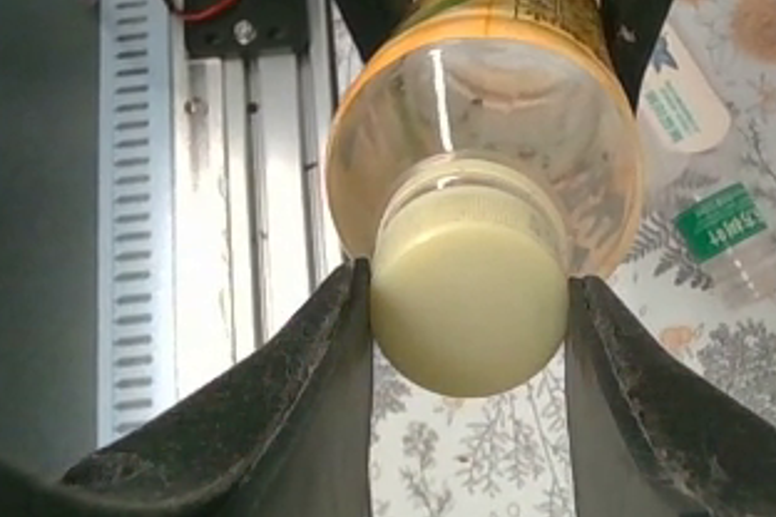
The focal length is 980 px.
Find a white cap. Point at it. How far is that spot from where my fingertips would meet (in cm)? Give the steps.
Where the fingertips would meet: pixel (473, 291), depth ≈ 14.9 cm
White cap: pixel (468, 324), depth ≈ 14.2 cm
Ahead = object depth - fingertip depth = 14.2 - 14.9 = -0.7 cm
Right of the fingertips ≈ -0.1 cm
Down from the fingertips ≈ 0.4 cm
Total distance = √(ahead² + right² + down²) = √((-0.7)² + (-0.1)² + 0.4²) = 0.8 cm
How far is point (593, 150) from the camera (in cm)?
18.1
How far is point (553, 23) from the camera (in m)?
0.189
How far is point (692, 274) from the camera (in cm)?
52.3
